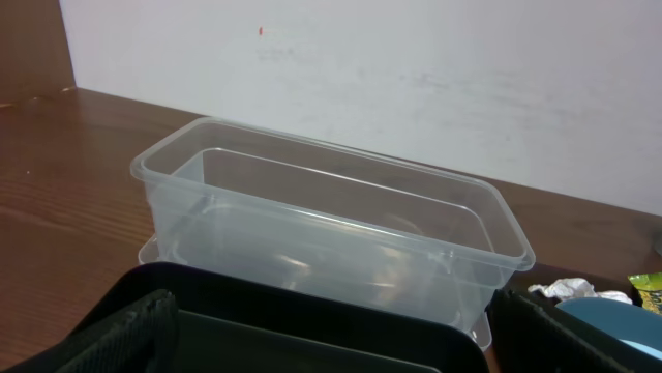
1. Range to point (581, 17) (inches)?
I'd say 18.8 inches.
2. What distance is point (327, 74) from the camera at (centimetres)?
Depth: 56.1 centimetres.
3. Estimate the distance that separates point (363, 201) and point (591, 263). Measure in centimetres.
approx 32.0 centimetres
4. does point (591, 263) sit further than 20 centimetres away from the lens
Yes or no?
yes
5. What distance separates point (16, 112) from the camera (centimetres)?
Roughly 51.0 centimetres.
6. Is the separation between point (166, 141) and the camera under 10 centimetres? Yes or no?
no
